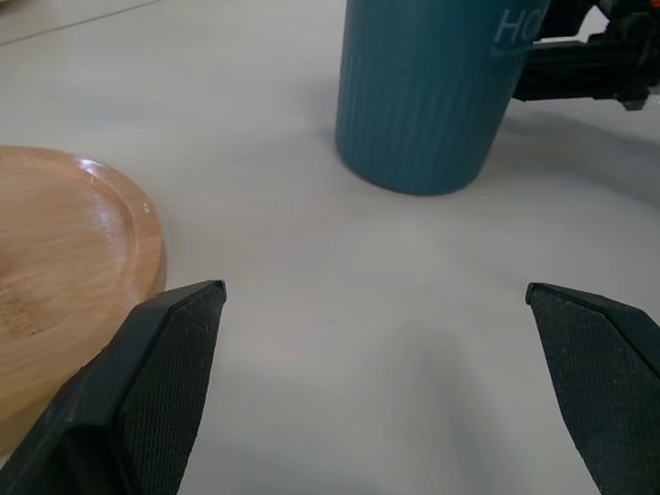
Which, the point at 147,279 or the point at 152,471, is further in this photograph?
the point at 147,279

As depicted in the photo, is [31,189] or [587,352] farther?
[31,189]

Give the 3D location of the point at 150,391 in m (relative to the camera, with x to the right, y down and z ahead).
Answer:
(-0.026, 0.021, 0.065)

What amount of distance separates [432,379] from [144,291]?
0.301ft

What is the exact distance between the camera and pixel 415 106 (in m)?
0.174

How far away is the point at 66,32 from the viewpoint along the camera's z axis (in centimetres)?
29.7

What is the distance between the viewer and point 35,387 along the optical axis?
119 mm

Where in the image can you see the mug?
(434, 84)

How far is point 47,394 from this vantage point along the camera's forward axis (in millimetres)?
118

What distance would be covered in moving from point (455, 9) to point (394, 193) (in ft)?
0.261

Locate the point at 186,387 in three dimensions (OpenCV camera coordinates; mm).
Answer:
(-25, 25, 79)

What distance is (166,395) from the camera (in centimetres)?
7.1

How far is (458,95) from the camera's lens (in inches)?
6.65

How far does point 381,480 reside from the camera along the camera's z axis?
11.2 centimetres

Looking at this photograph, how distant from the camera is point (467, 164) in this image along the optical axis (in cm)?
19.7

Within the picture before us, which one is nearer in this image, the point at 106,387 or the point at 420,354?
the point at 106,387

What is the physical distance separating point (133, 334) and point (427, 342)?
9.5 cm

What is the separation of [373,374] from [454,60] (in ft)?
0.362
